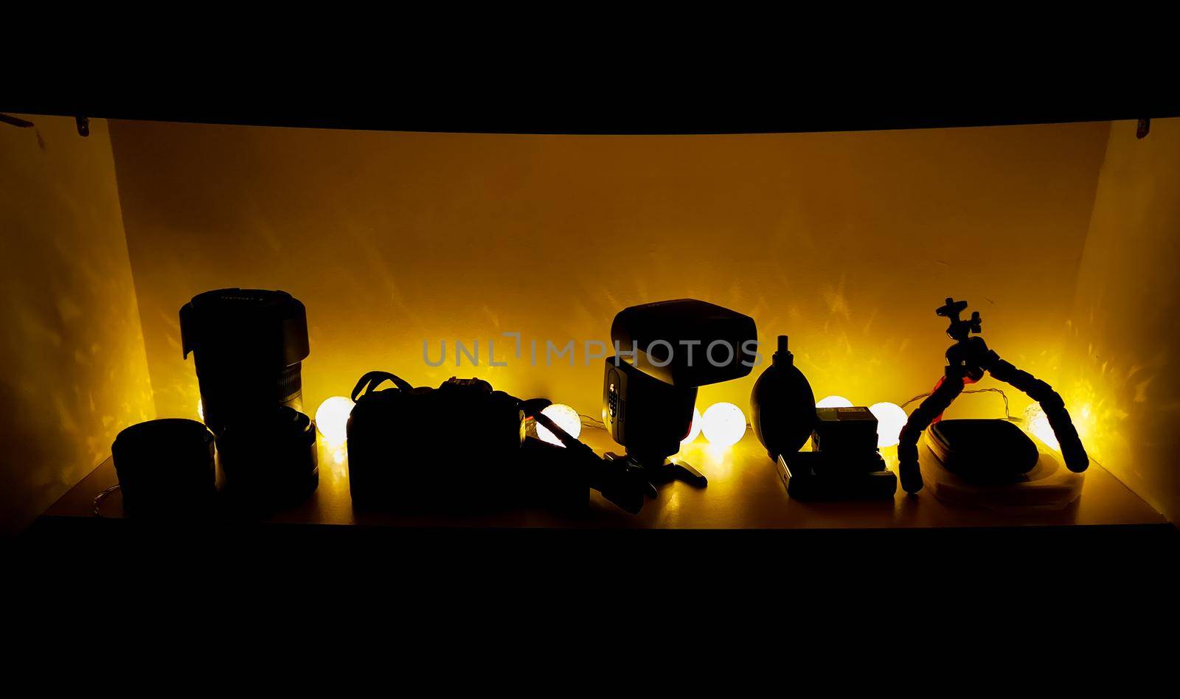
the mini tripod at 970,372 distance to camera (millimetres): 483
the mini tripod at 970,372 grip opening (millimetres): 113
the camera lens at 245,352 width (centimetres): 7
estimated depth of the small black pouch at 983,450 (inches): 19
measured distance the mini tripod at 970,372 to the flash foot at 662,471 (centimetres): 20
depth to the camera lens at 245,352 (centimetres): 47
